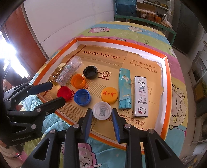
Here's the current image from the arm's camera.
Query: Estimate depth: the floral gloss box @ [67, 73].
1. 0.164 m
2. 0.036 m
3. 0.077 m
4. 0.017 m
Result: 1
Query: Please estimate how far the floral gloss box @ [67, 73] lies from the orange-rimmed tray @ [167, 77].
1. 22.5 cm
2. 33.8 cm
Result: 1
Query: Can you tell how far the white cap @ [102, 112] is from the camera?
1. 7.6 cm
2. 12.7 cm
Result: 2
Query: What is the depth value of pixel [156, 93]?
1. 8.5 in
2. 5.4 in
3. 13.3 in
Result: 2
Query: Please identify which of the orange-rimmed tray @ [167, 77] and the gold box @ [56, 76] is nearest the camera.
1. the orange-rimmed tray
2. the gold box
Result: 1
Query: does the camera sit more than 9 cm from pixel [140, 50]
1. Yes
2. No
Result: 1
